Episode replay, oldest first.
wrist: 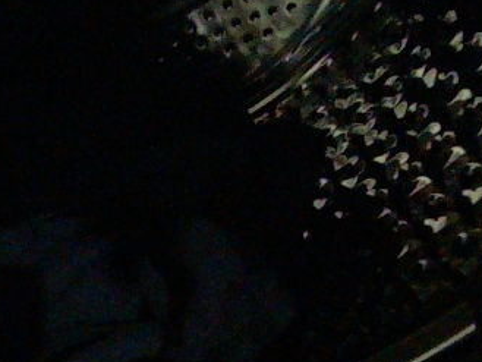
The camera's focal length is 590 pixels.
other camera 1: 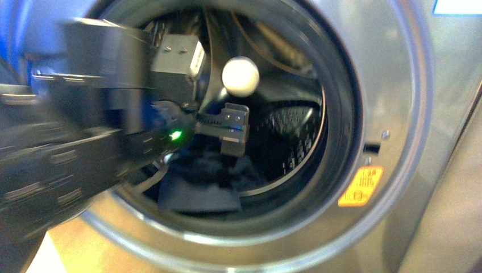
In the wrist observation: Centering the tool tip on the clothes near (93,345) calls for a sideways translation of 1.8 in left.
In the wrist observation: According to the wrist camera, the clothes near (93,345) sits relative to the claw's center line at 5.2 in down.
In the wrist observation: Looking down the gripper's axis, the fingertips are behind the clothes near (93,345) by 4.2 in.
